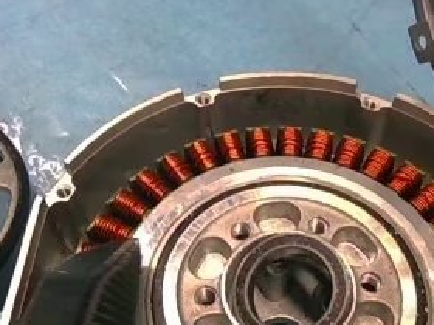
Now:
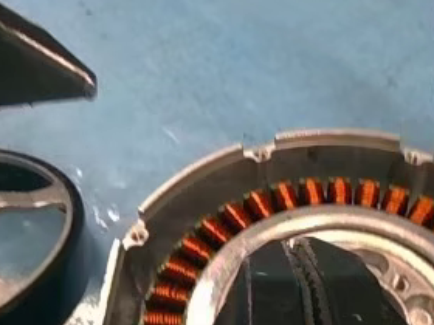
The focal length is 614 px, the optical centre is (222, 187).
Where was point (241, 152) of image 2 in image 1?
[181, 96]
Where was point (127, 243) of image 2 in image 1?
[51, 199]
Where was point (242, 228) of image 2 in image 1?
[181, 181]
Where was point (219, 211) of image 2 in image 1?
[157, 162]
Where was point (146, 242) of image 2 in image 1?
[73, 197]
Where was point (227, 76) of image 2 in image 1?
[181, 18]
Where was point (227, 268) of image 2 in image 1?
[161, 227]
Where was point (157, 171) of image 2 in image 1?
[101, 118]
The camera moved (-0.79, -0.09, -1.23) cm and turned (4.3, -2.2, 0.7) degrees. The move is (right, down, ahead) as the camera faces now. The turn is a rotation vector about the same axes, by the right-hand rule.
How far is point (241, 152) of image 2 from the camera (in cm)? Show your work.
In image 1: (181, 96)
Lens distortion: small
Corrected for the turn = (181, 96) rotated by (-4.3, 2.2, -0.7) degrees = (204, 143)
Shift in x = 204 - 241 = -37 px
Pixels from centre = 204 - 222 = -18 px
Depth = (focal length × move right - pixels from centre × move ahead) / shift = (614 × (-0.79) - (-18) × (-1.23)) / (-37) = (-485.06 - 22.14) / (-37) = -507.2 / (-37) = 13.7 cm
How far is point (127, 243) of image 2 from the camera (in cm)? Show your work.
In image 1: (51, 199)
Lens distortion: small
Corrected for the turn = (51, 199) rotated by (-4.3, 2.2, -0.7) degrees = (76, 247)
Shift in x = 76 - 127 = -51 px
Pixels from centre = 76 - 222 = -146 px
Depth = (focal length × move right - pixels from centre × move ahead) / shift = (614 × (-0.79) - (-146) × (-1.23)) / (-51) = (-485.06 - 179.58) / (-51) = -664.64 / (-51) = 13.0 cm
